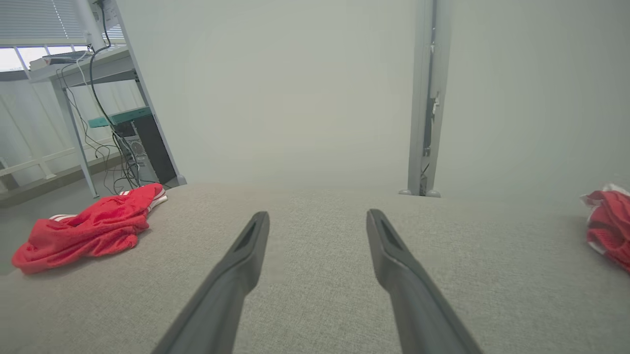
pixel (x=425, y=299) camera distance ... 65 millimetres
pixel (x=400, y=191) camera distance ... 707 millimetres
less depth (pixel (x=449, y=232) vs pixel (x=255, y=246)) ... Pixel (x=255, y=246)
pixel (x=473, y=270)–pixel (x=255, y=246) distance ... 243 millimetres
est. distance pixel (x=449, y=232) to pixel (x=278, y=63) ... 620 millimetres
